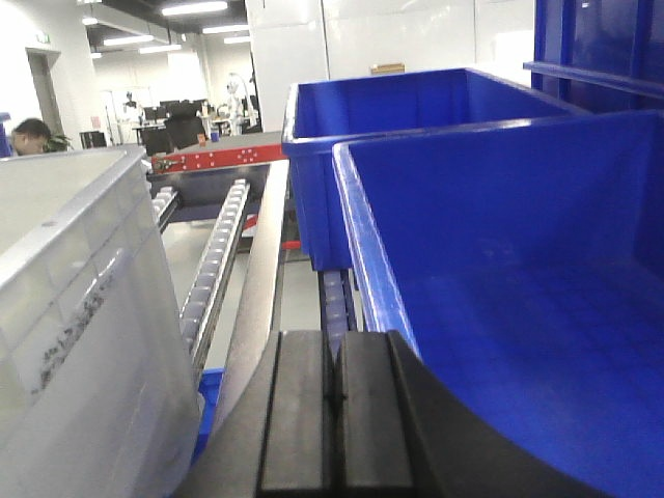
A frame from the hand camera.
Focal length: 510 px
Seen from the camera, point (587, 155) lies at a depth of 55.3cm.
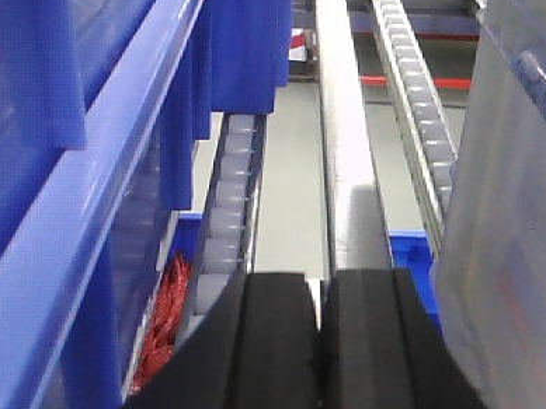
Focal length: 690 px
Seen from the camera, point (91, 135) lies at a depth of 23.8cm.
